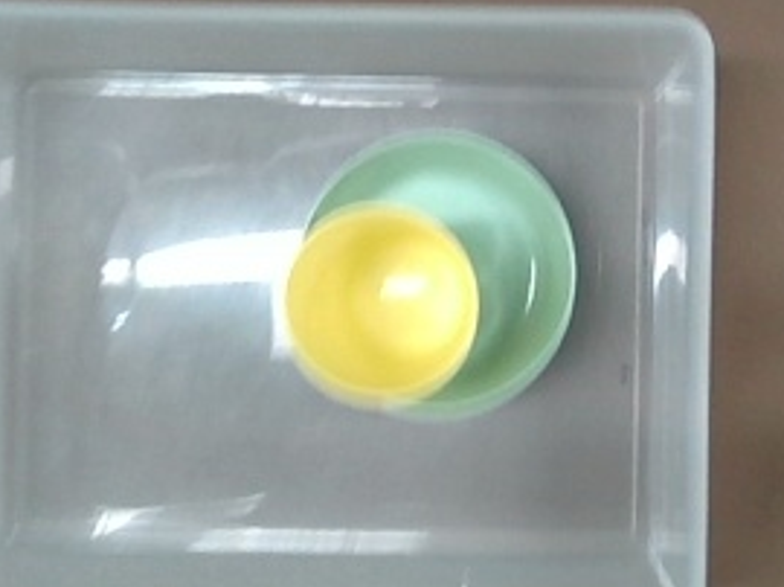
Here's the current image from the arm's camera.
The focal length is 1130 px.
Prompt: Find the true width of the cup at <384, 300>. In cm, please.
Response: Something like 7.6 centimetres.

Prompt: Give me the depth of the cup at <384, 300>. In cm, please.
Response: 43.4 centimetres, roughly.

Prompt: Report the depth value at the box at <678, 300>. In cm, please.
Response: It's about 45.9 centimetres away.

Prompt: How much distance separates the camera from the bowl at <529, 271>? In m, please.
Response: Depth: 0.493 metres.

